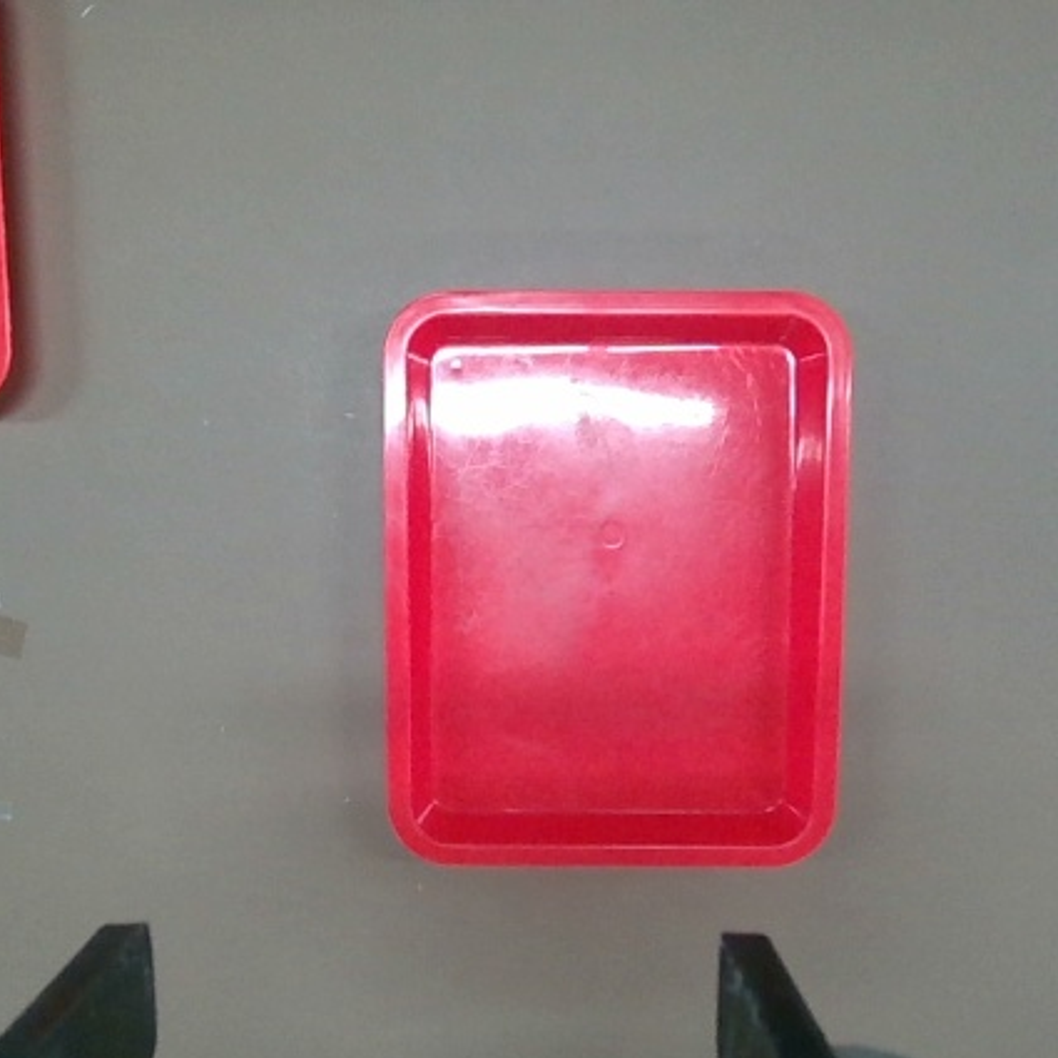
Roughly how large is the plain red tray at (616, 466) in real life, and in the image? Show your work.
Physical size ≈ 32.6 cm
Edge pixels: (617, 294), (617, 862)
Apparent size = 862 - 294 = 568 px
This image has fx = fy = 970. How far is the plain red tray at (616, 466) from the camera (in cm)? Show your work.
Distance from the camera = focal length · physical size / apparent size = 970 · 32.6 / 568 = 55.7 cm
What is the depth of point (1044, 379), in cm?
56.6
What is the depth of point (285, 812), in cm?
60.2
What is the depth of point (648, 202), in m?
0.56
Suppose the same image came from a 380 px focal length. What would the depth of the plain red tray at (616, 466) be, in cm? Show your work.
Distance from the camera = focal length · physical size / apparent size = 380 · 32.6 / 568 = 21.8 cm
